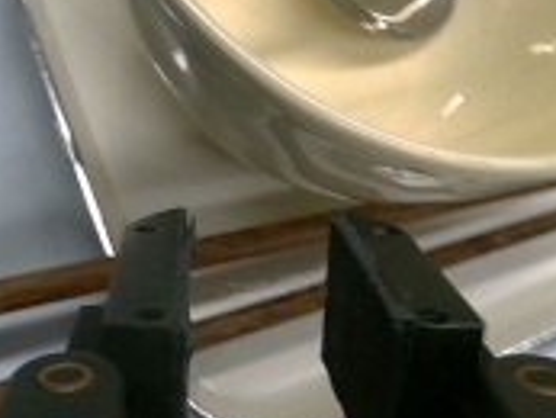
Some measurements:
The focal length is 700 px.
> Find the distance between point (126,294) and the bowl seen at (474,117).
about 4.5 inches
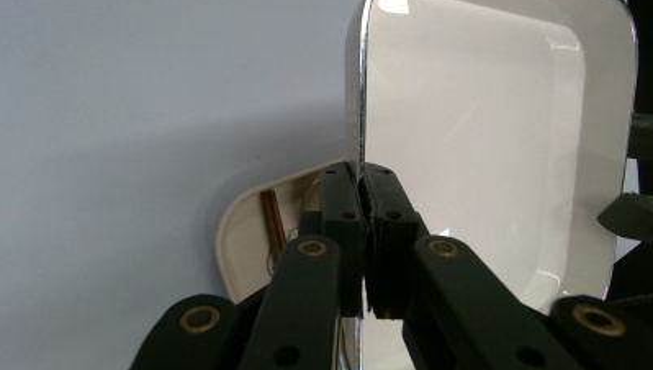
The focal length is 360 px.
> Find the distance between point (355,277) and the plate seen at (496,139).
about 4.8 inches
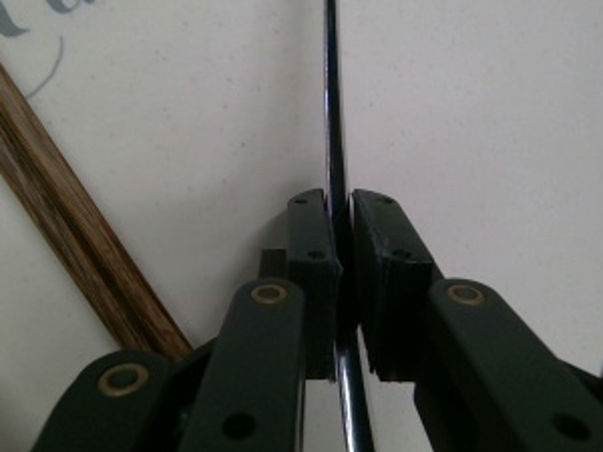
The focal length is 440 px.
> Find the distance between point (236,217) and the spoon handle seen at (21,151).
about 1.8 inches
